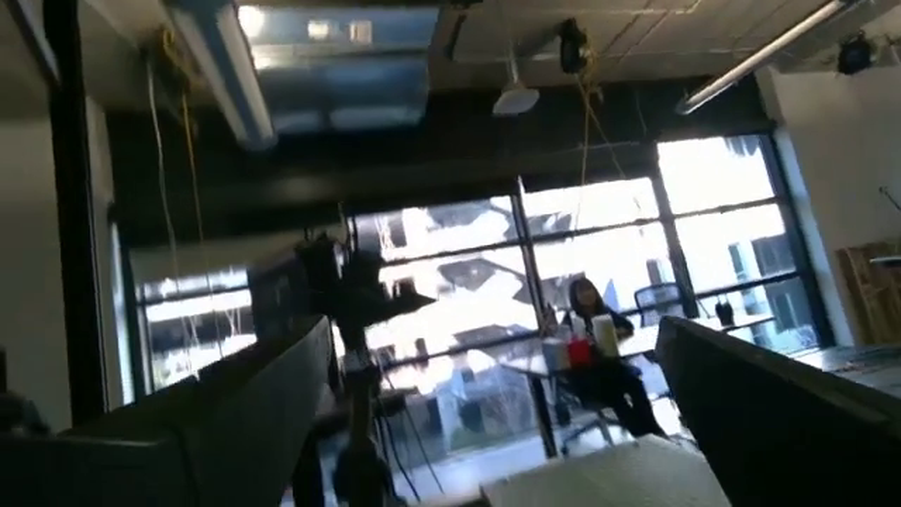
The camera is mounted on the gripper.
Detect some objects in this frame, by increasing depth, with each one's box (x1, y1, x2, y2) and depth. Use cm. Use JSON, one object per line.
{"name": "white ceiling lamp", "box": [166, 0, 277, 151], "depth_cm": 165.0}
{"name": "red cup", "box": [567, 339, 591, 366], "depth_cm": 245.1}
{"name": "white ceiling lamp", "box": [493, 0, 539, 117], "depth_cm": 264.3}
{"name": "white ceiling lamp", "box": [676, 0, 863, 115], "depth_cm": 287.7}
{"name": "black spotlight", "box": [559, 18, 587, 75], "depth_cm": 337.3}
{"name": "black office chair", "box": [635, 283, 686, 327], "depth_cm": 411.4}
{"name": "black spotlight", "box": [838, 32, 874, 76], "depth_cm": 438.2}
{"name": "wooden pallet", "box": [838, 239, 901, 345], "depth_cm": 441.0}

